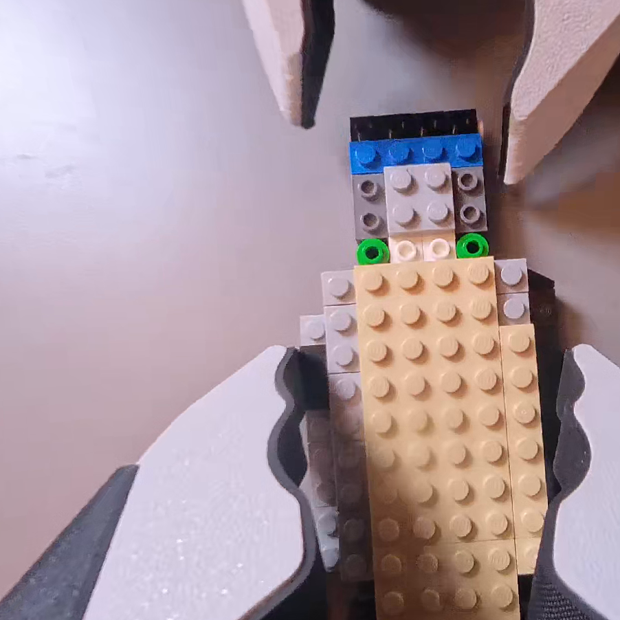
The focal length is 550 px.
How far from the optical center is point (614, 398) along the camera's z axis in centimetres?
9.5

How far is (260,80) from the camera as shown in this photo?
0.554 ft

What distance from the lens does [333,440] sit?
0.420 feet

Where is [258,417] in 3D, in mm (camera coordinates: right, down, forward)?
(-8, 21, 103)

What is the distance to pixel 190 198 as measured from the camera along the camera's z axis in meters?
0.167

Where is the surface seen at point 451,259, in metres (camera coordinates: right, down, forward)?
(0.034, -0.011, 0.128)

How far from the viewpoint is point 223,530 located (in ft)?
0.259

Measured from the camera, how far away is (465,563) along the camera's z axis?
0.364 feet

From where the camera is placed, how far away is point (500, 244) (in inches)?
5.68

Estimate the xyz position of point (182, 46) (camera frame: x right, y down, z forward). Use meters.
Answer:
(-0.031, -0.069, 0.176)

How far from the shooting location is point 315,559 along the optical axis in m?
0.072

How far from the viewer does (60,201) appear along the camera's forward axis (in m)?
0.176
